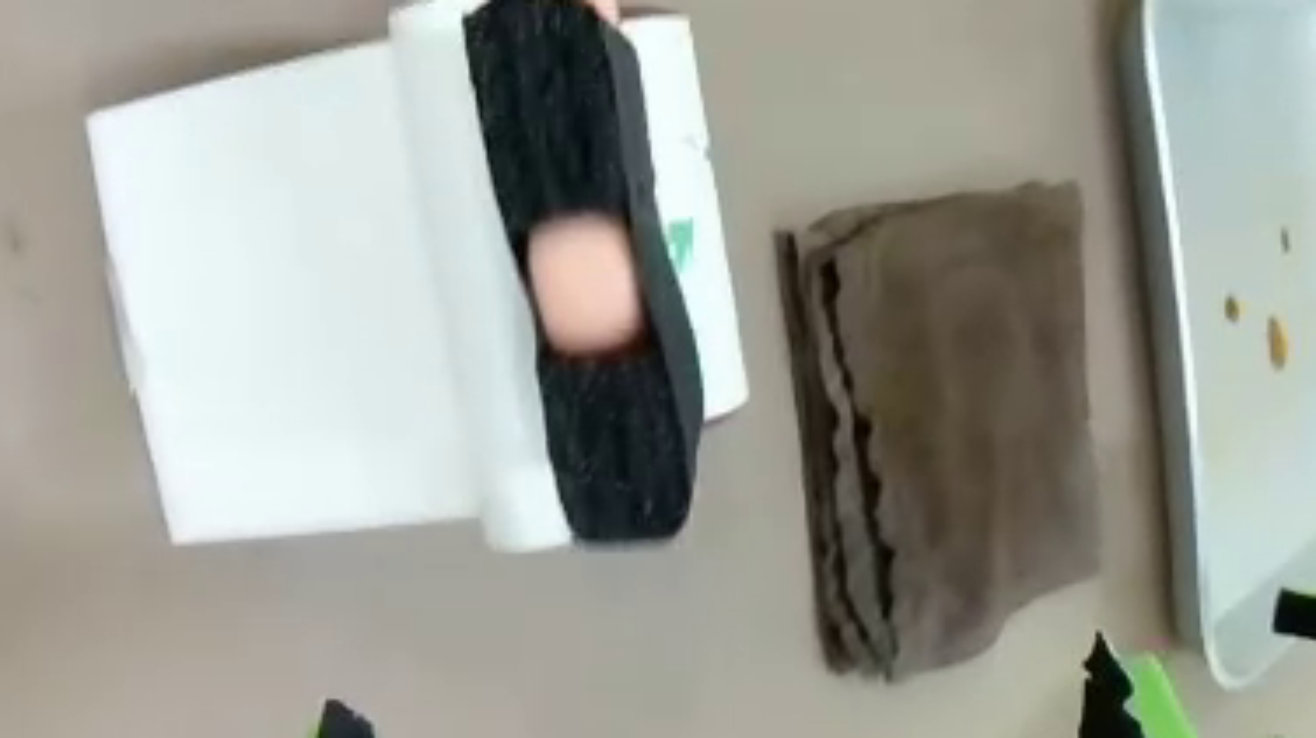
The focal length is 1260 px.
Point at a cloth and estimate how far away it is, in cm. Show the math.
Position in the image: (929, 309)
Opposite edges: (926, 204), (974, 653)
Apparent span = √((974 − 926)² + (653 − 204)²) = 452 px
Actual span ≈ 17.1 cm
Depth = focal length × actual span ÷ apparent span = 1260 × 17.1 ÷ 452 = 47.7 cm
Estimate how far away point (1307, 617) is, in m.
0.50
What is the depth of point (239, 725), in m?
0.30
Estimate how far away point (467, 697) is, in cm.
34.0
